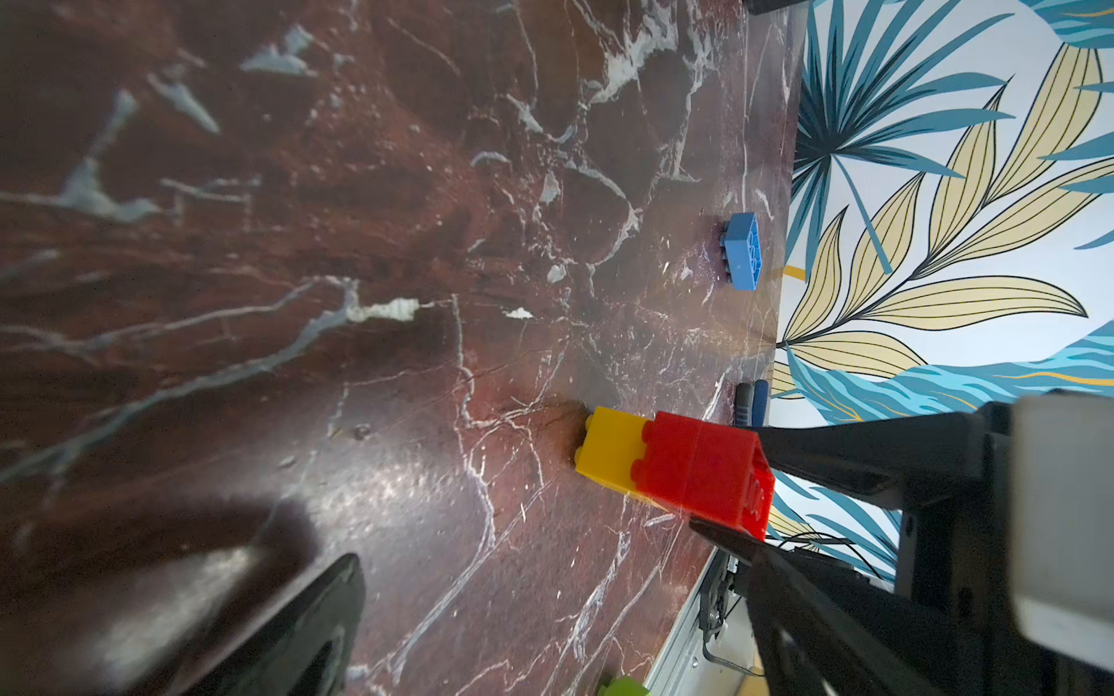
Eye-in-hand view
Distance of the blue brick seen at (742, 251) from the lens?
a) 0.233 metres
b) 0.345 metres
b) 0.345 metres
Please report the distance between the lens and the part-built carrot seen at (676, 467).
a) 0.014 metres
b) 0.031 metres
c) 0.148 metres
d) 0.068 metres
c) 0.148 metres
